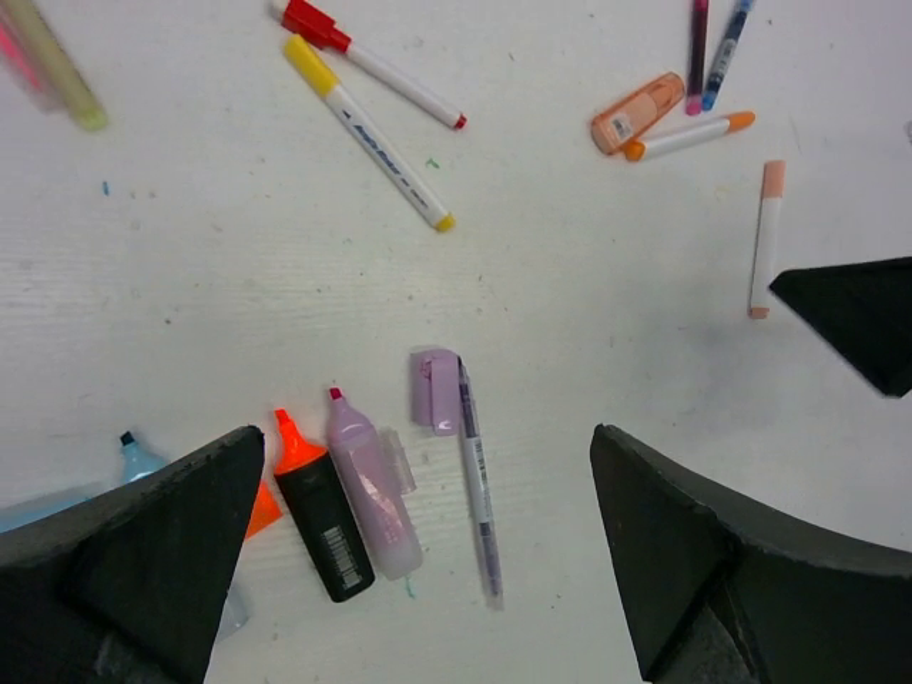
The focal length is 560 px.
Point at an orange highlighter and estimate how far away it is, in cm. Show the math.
Position in the image: (634, 114)
Opposite edges: (628, 96), (649, 127)
Span in pixels = sqrt((649 - 628)**2 + (127 - 96)**2) = 37 px
True span ~ 2.4 cm
Distance = focal length * true span / span in pixels = 560 * 2.4 / 37 = 36.3 cm
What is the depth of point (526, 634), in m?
0.327
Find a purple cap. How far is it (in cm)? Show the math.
Position in the image: (435, 405)
Opposite edges: (434, 349), (437, 435)
Span in pixels = sqrt((437 - 434)**2 + (435 - 349)**2) = 86 px
True span ~ 4.5 cm
Distance = focal length * true span / span in pixels = 560 * 4.5 / 86 = 29.3 cm
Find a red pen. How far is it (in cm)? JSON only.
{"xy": [315, 34], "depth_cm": 27.6}
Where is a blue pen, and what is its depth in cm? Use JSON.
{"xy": [730, 43], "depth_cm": 40.3}
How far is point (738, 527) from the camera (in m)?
0.083
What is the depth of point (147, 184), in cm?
25.2
